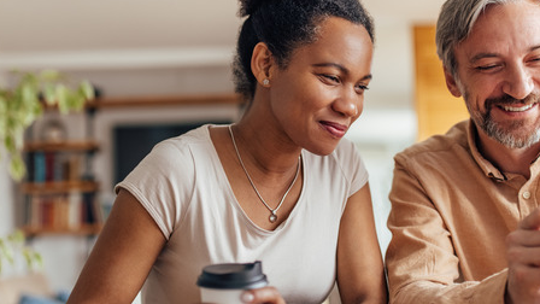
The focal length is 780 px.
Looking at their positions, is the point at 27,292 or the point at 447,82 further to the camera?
the point at 27,292

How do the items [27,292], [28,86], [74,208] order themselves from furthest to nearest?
[74,208] → [27,292] → [28,86]

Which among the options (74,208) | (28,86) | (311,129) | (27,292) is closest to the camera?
(311,129)

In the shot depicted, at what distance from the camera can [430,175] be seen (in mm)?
1615

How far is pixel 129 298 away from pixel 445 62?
85 cm

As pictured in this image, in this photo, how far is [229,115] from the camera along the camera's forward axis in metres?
7.57

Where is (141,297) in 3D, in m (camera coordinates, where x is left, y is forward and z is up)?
(0.27, 1.64, -0.31)

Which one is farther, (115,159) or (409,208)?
(115,159)

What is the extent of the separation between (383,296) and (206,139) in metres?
0.47

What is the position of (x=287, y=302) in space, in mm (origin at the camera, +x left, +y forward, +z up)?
(-34, 1509, -291)

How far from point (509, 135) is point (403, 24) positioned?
4.96 metres

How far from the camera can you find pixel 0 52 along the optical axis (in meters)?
6.99

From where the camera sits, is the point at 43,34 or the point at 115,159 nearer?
the point at 43,34

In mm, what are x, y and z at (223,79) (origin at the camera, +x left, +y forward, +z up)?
(444, 7568, 697)

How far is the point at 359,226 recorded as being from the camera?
1.56 m

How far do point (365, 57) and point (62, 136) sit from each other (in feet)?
21.3

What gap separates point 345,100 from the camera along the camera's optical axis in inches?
59.0

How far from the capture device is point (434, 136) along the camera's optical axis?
175 cm

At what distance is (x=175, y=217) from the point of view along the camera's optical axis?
144cm

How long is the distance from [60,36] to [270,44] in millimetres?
5278

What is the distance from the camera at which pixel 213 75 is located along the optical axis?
758 cm

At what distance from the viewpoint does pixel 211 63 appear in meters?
7.40

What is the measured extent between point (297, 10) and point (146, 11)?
4.49 meters
